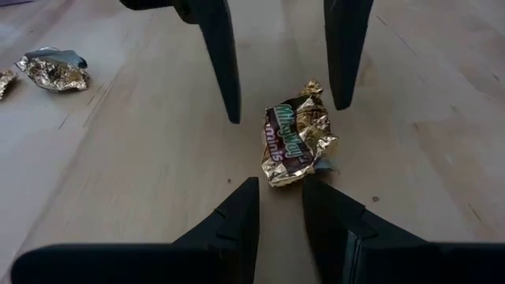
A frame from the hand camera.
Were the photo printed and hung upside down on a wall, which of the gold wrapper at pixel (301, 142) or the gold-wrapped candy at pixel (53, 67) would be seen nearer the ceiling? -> the gold wrapper
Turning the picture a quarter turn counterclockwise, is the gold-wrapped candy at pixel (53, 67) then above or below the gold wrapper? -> below
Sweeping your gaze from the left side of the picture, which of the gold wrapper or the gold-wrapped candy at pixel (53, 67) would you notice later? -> the gold wrapper
